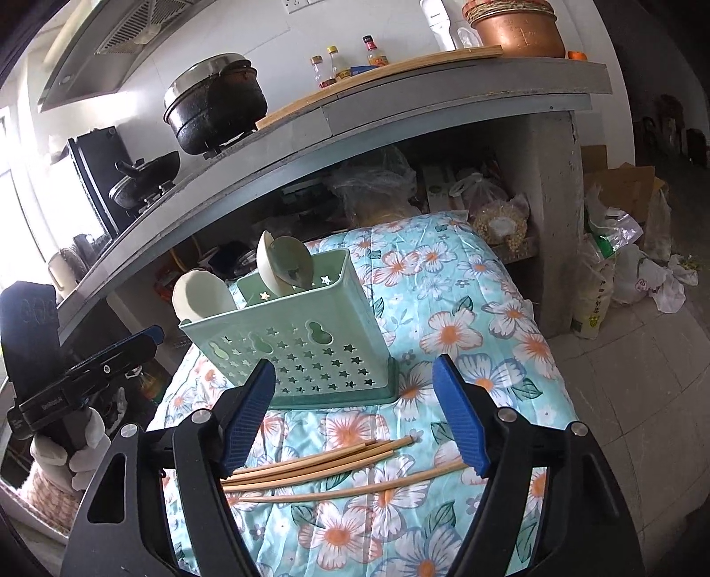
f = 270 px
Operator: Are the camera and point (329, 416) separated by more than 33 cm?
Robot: No.
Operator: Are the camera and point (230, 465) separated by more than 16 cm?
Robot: No.
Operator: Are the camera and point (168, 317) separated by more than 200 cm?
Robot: No.
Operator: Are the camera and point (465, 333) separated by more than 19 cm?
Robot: Yes.
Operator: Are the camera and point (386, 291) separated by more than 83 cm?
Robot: No.
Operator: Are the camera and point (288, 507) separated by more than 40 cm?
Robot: No.
